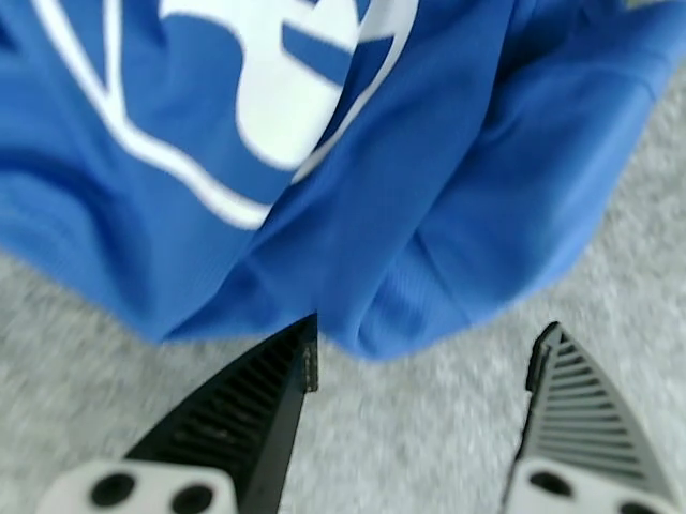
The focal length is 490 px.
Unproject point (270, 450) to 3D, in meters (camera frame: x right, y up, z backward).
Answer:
(-0.012, -0.037, -0.092)

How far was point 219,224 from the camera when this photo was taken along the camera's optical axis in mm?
128

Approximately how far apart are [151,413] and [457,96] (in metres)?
0.13

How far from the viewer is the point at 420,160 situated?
12.7cm

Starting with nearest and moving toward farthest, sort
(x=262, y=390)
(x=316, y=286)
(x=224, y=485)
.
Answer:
(x=224, y=485) < (x=262, y=390) < (x=316, y=286)

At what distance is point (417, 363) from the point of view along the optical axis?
16.0cm

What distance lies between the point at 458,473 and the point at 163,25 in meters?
0.16

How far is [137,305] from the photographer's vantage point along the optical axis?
13.4cm

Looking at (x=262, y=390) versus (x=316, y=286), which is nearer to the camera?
(x=262, y=390)

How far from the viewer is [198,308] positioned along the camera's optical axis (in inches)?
5.22

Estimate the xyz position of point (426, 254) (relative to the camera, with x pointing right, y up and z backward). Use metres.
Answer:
(0.026, 0.000, -0.137)

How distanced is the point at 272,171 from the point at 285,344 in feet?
0.15

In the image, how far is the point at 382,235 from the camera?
0.429 ft

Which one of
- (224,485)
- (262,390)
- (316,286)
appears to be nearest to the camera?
(224,485)

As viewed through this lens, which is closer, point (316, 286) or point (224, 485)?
point (224, 485)

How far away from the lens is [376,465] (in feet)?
0.53

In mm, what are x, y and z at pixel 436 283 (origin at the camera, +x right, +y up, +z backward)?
(29, -9, -137)

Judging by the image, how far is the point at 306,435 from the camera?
159mm

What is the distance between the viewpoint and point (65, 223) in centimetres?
13.3

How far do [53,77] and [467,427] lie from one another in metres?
0.16

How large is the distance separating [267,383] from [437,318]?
0.06 metres

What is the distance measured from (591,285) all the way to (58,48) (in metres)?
0.17

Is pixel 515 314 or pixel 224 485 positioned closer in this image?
pixel 224 485
